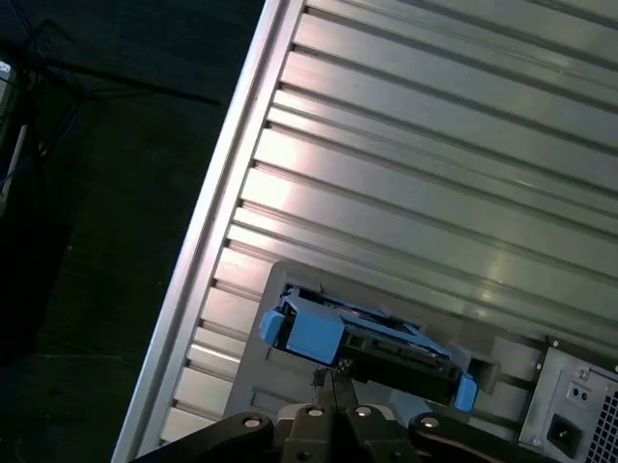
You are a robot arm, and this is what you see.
Tell me the distance from the viewpoint to the disk at (362, 343). Roughly is fine. Say it as you would aloud. twenty-one centimetres
Based on this photo, what's the distance between the disk at (362, 343) and point (428, 144)? Roughly is fine. Say it as you would aloud. twenty-three centimetres
Is point (281, 43) or is point (75, 329) the farther one from the camera? point (75, 329)
Determine whether point (414, 281) is positioned at a distance of less than 70 centimetres from the camera. Reply YES or NO. YES
Tell me the distance from the viewpoint to point (155, 357). Roughly is fine. Say it as you would aloud. thirty-six centimetres
From this vantage point, how far off is point (428, 144)? Roughly is fine. Say it as you would aloud. thirty-six centimetres
how far away is point (414, 281) from point (155, 357)
Roughly is fine. Say it as you would aloud. twenty-five centimetres
Along the viewing direction, how far away is point (183, 279)? Roughly is fine. Say it as you would aloud. thirty-six centimetres
